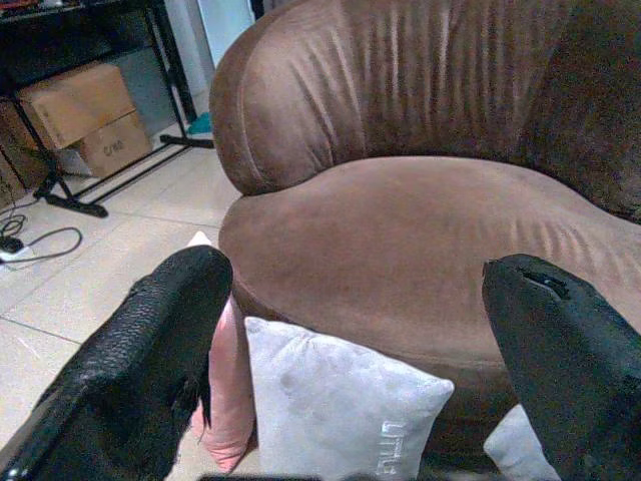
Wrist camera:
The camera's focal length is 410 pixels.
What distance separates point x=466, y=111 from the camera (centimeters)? 83.3 cm
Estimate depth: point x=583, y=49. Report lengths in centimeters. 68.7 cm
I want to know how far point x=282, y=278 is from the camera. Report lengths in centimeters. 62.3 cm
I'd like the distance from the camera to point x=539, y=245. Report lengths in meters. 0.582 m
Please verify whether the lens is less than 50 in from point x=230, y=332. Yes
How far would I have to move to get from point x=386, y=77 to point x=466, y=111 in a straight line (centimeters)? 17.9 cm
